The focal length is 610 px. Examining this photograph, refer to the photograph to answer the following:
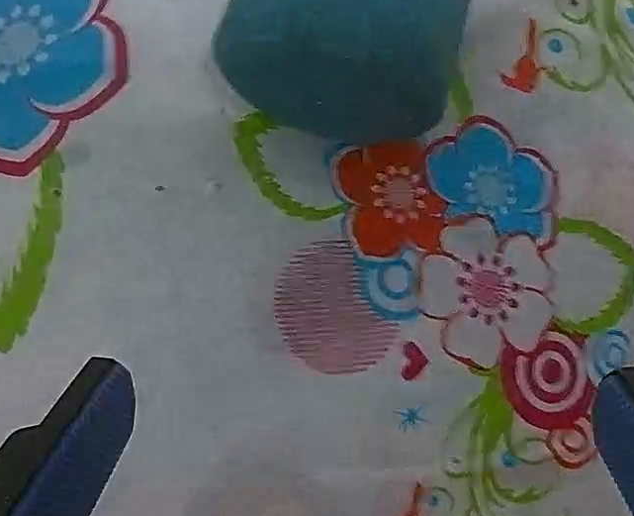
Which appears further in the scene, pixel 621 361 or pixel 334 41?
pixel 621 361

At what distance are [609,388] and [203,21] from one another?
0.167 metres

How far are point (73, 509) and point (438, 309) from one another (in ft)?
0.377

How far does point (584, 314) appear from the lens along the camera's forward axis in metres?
0.172

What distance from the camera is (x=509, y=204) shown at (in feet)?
0.590

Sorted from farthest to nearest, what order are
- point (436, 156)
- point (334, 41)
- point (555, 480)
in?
point (436, 156), point (555, 480), point (334, 41)

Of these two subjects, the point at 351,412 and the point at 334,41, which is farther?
the point at 351,412

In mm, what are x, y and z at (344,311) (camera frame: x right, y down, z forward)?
(8, 15, 172)

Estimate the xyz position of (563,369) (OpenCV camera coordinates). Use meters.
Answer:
(0.072, 0.035, 0.169)

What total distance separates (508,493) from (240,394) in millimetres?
81

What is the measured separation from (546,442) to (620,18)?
157mm

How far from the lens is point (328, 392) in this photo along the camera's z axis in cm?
16.6

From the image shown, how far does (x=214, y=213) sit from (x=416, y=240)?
60 millimetres

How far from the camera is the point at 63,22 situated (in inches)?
7.56

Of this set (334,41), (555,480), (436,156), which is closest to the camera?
(334,41)

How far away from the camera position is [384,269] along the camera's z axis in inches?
6.88

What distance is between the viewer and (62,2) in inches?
7.65

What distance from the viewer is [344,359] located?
169 millimetres

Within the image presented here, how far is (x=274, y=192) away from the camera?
179 mm

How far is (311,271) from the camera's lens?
0.571 ft

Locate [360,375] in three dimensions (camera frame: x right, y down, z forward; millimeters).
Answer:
(12, 33, 168)

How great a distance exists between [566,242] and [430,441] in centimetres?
7.3
